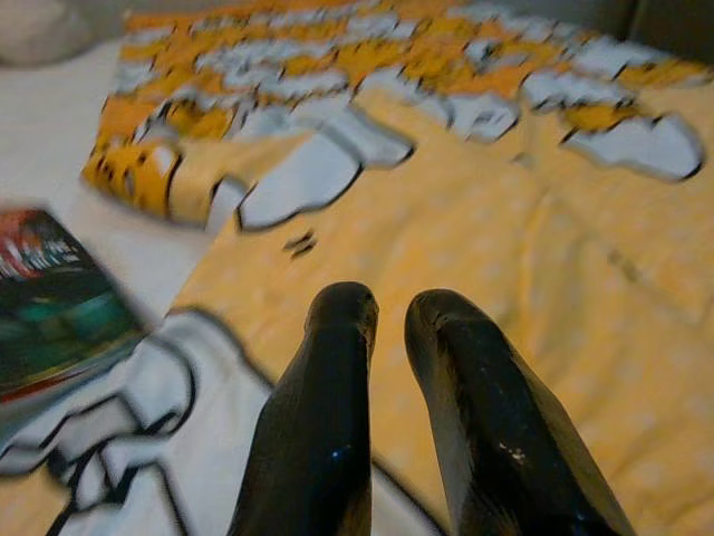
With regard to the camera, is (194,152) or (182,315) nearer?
(182,315)

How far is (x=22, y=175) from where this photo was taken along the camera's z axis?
0.551 m

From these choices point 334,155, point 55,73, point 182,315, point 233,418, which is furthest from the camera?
point 55,73

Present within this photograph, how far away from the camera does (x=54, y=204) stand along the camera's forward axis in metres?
0.487

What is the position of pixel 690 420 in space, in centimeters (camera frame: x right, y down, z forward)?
(16.1, 7.4, 21.7)

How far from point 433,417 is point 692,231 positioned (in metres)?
0.356

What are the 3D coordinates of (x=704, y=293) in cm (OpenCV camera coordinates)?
(23.3, 1.8, 30.1)

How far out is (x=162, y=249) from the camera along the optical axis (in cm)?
40.3

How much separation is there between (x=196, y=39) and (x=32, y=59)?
33.2 cm

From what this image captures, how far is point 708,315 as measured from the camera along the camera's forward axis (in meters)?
0.289

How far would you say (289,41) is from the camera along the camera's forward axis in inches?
34.02

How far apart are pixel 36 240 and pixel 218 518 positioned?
311 millimetres

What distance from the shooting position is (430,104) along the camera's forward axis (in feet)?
1.875

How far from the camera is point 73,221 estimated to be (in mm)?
457

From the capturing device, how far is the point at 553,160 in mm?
433

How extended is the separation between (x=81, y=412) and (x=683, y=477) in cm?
31.5

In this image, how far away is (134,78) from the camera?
2.579 feet

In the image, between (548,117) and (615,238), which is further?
(548,117)

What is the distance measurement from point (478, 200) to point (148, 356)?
0.238 metres

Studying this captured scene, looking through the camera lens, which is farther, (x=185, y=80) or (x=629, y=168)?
(x=185, y=80)

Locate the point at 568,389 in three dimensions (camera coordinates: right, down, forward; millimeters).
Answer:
(107, 62, 228)

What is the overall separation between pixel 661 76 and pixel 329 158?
0.484 meters

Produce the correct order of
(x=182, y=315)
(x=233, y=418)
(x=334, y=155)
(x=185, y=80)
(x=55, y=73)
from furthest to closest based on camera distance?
(x=55, y=73)
(x=185, y=80)
(x=334, y=155)
(x=182, y=315)
(x=233, y=418)
